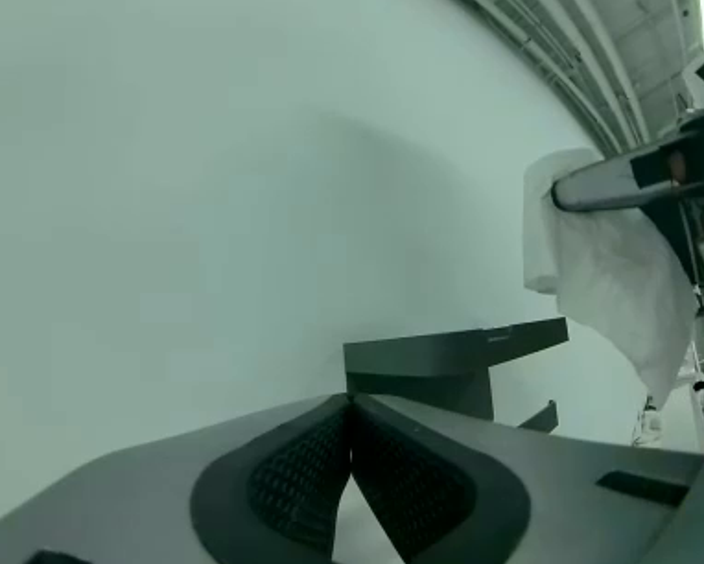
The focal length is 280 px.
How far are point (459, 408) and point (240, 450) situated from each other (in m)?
0.24

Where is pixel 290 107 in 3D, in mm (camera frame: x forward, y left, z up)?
(232, 59, 165)

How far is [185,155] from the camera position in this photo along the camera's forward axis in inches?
6.90

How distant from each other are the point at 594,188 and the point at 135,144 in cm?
31.5

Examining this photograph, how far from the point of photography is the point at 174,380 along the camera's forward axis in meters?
0.15

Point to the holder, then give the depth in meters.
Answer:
[452, 354], 0.134 meters

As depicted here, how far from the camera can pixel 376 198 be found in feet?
0.85

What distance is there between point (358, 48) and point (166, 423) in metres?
0.47

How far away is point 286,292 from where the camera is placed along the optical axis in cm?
19.6

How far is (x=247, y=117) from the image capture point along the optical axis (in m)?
0.21

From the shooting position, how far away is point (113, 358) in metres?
0.13

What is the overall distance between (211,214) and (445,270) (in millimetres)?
226

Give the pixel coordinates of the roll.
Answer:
[610, 275]

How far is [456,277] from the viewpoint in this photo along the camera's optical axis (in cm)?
29.0

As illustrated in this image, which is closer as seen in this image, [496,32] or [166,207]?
[166,207]

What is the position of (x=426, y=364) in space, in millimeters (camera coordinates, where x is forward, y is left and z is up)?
(137, -38, -42)

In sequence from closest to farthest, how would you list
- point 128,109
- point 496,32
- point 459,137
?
1. point 128,109
2. point 459,137
3. point 496,32

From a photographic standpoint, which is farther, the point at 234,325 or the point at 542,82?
the point at 542,82

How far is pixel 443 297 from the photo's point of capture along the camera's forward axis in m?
0.27
